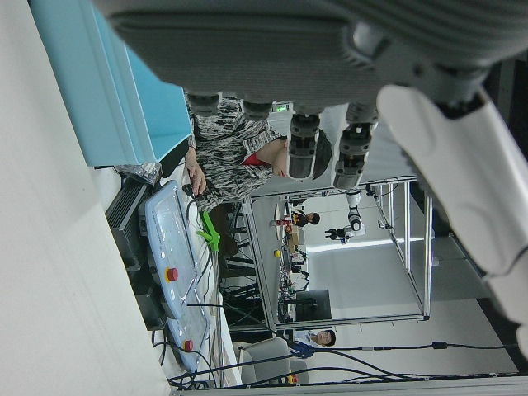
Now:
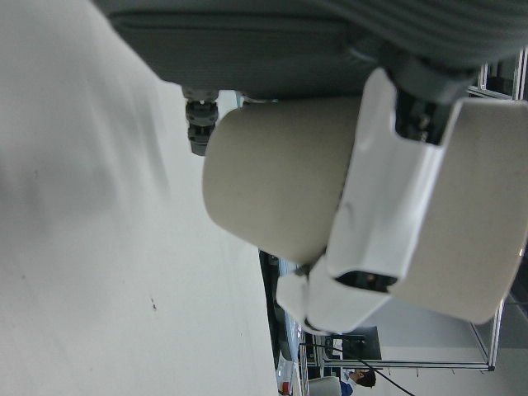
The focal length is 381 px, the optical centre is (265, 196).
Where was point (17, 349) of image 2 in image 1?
out of view
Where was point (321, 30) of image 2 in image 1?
on the gripper
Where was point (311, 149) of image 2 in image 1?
out of view
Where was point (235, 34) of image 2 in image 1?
on the gripper
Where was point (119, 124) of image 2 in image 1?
out of view
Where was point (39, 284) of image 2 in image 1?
out of view
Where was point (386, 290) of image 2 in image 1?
on the gripper
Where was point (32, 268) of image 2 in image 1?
out of view
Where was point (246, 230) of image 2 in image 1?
out of view
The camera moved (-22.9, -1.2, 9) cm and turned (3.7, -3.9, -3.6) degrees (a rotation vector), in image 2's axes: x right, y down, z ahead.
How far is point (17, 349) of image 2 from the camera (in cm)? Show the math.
In image 1: out of view, so can't triangulate
Depth ≈ 16.2 cm
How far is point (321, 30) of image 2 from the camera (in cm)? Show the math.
In image 1: it moves with the camera, so can't triangulate
Depth ≈ 7.1 cm
